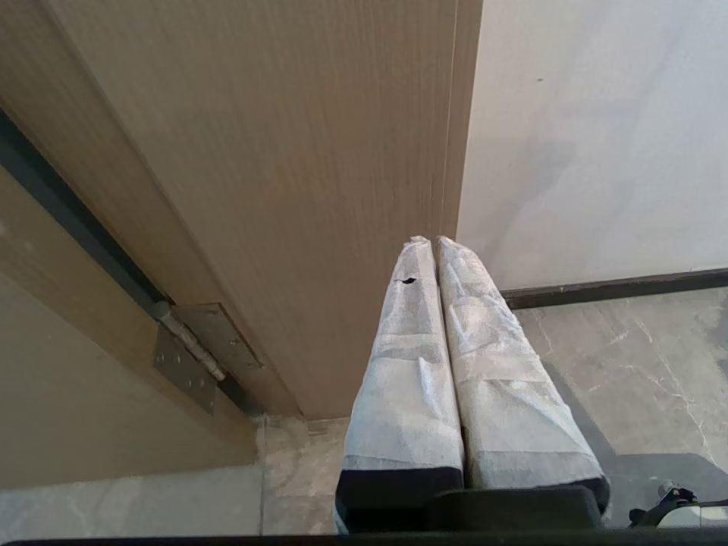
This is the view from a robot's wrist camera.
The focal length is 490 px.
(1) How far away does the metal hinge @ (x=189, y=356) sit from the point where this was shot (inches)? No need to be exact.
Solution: ~20 inches.
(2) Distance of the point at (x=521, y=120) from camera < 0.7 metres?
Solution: Yes.
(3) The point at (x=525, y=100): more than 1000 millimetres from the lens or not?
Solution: No.
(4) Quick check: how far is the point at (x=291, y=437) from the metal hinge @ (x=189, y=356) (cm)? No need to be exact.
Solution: ~26 centimetres.
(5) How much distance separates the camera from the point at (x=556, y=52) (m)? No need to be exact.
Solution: ~0.43 metres.
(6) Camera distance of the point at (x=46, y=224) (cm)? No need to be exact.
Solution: ~33 centimetres.
